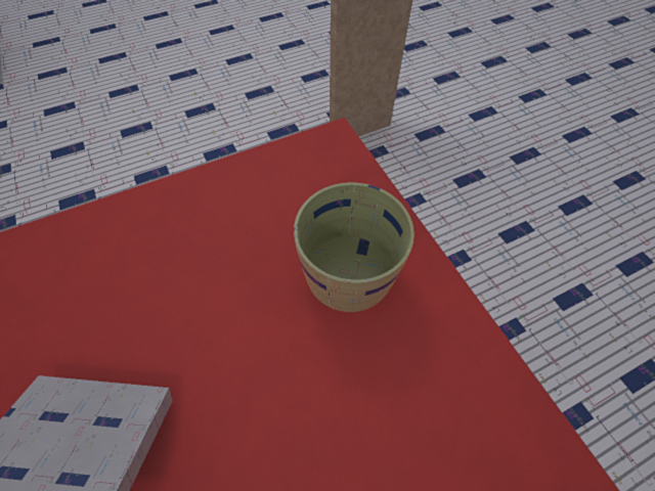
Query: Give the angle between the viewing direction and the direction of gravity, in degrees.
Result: 31°.
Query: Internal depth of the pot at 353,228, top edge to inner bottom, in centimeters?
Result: 10.6 centimetres.
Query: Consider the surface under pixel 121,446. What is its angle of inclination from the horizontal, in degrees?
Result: 27°.
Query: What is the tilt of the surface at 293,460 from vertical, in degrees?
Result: 90°.
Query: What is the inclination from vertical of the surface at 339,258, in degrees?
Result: 90°.
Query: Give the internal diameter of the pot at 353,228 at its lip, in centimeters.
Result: 13.3 centimetres.
